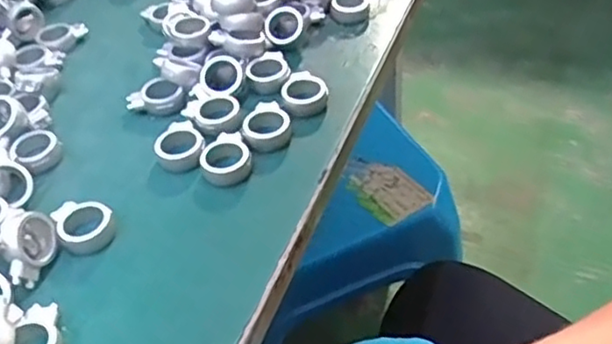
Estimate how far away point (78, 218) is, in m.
0.305
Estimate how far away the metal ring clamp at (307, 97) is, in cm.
36.6
